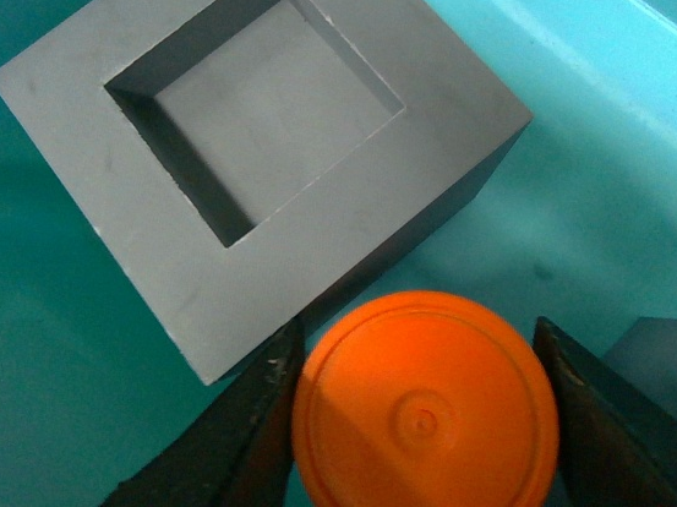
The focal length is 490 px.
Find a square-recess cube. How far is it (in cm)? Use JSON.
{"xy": [258, 114], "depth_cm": 12.2}
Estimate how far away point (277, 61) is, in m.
0.13
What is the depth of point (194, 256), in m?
0.10
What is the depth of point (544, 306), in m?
0.18
